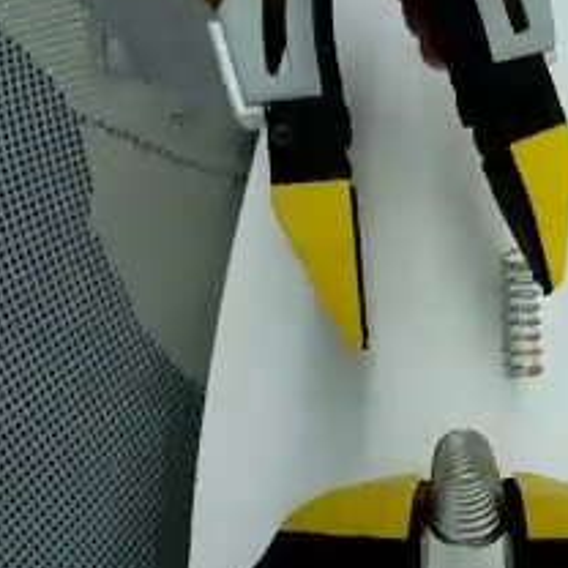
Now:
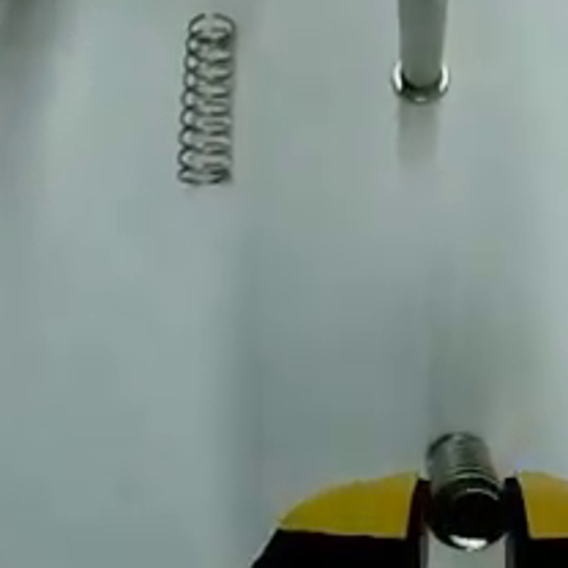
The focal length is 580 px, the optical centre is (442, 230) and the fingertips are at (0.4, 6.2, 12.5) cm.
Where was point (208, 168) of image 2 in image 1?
[524, 365]
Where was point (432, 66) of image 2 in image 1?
out of view
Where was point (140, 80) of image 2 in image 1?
[466, 300]
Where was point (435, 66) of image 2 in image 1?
out of view
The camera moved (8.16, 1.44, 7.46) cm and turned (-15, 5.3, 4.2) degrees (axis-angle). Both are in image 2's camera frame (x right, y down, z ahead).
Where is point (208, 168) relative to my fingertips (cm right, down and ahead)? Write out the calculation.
Match in image 1: (524, 365)
Lens distortion: significant, but it mostly cancels in the depth
Corrected for the turn = (524, 365) rotated by (15, -5.3, -4.2) degrees = (472, 206)
Parallax in x = 472 - 208 = 264 px
Pixels from centre = 472 - 442 = 30 px
Depth = (focal length * move right - pixels from centre * move ahead) / parallax = (580 * 8.16 - 30 * 7.46) / 264 = (4732.8 - 223.8) / 264 = 4509 / 264 = 17.1 cm
Right of the camera ~ -7.4 cm
Down from the camera ~ -1.9 cm
From the fingertips = (right, down, depth) - fingertips = (-7.4, -1.9, 17.1) - (0.4, 6.2, 12.5) = (-7.8, -8.1, 4.6) cm
Between the fingers? no
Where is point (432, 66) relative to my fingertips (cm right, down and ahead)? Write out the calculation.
Match in image 1: out of view, so can't triangulate
Estimated depth ~ 15.3 cm
Right of the camera = (x - centre x) * depth / focal length = (432 - 442) * 15.3 / 580 = -0.3 cm
Down from the camera = (y - centre y) * depth / focal length = (66 - 230) * 15.3 / 580 = -4.3 cm
From the fingertips = (right, down, depth) - fingertips = (-0.3, -4.3, 15.3) - (0.4, 6.2, 12.5) = (-0.7, -10.5, 2.8) cm
Between the fingers? no
